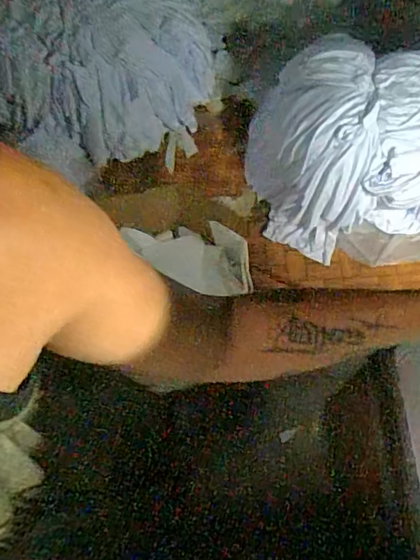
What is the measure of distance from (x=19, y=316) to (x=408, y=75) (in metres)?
1.41

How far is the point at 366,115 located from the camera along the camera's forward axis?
1.34 meters

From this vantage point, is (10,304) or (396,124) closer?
(10,304)

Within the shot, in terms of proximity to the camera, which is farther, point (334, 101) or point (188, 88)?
point (188, 88)

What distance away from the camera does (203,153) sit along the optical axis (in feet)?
5.71

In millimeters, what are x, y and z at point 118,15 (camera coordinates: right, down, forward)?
(-270, -789, 1461)

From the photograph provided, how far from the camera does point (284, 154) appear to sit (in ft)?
5.19

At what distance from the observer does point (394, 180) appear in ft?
4.45

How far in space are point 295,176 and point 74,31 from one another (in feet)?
2.49

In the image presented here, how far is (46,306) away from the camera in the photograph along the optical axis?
24.9 cm

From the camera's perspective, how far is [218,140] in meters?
1.73

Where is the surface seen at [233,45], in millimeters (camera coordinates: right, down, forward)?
(95, -921, 1889)

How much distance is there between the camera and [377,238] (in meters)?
1.60

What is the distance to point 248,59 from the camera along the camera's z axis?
186.8cm

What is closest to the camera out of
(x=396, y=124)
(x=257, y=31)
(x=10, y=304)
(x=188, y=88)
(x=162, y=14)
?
(x=10, y=304)

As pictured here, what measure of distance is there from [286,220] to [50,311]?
4.529 ft

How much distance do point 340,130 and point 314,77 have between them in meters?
0.28

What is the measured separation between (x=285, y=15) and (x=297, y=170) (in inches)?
28.49

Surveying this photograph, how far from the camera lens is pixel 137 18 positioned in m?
1.48

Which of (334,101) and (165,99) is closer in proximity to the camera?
(334,101)

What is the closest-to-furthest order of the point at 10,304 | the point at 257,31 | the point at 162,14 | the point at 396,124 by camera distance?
the point at 10,304
the point at 396,124
the point at 162,14
the point at 257,31

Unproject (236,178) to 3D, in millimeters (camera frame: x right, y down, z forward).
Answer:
(94, -353, 1689)

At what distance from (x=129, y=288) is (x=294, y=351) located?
16.9cm
